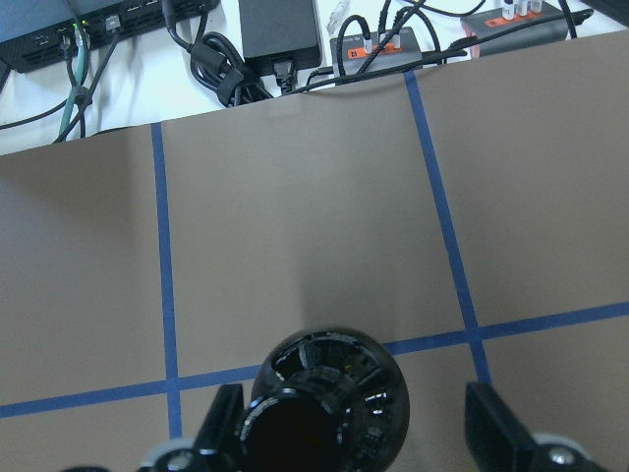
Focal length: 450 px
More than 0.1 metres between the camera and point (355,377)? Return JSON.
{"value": true}
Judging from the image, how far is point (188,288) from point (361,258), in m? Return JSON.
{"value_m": 0.149}
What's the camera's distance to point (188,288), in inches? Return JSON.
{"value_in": 15.2}
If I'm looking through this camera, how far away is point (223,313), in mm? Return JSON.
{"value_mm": 378}
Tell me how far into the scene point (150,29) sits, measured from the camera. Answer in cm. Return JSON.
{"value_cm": 54.4}
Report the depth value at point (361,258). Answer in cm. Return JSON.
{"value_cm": 37.8}
